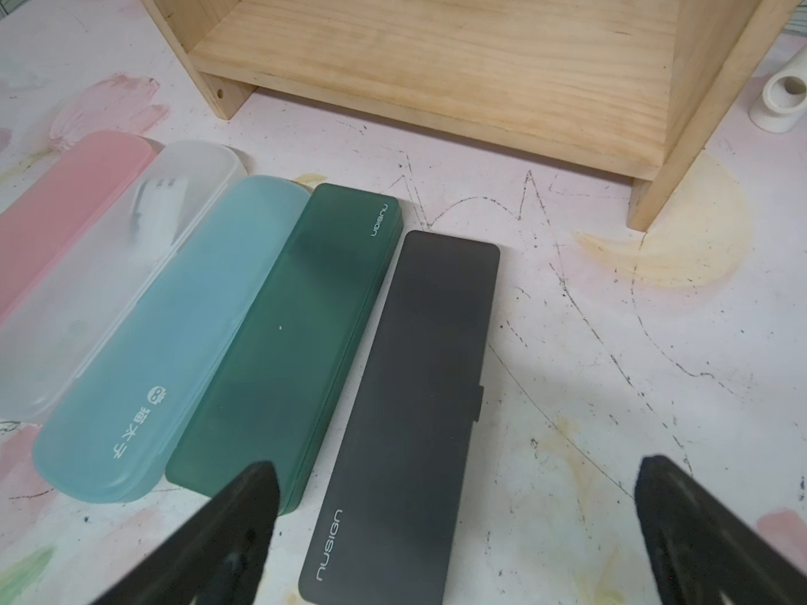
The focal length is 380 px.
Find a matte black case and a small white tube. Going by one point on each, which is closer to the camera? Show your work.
Matte black case: pixel (384, 533), depth ≈ 19.3 cm
Small white tube: pixel (796, 84), depth ≈ 30.4 cm
Comparison: 19.3 < 30.4
Answer: matte black case
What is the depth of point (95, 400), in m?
0.230
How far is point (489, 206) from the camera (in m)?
0.314
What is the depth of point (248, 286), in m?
0.268
